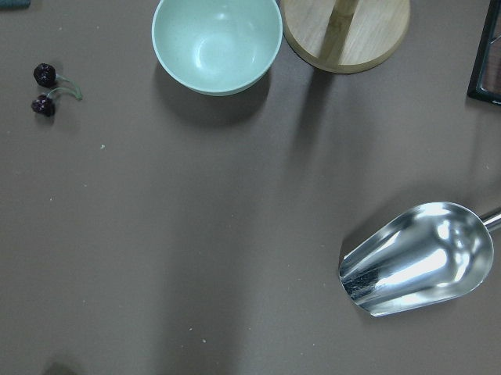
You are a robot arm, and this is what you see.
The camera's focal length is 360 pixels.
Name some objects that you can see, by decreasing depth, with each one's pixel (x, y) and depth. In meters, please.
- light green bowl: [210, 47]; 0.417 m
- wooden paper towel holder: [333, 36]; 0.413 m
- metal scoop: [434, 252]; 0.375 m

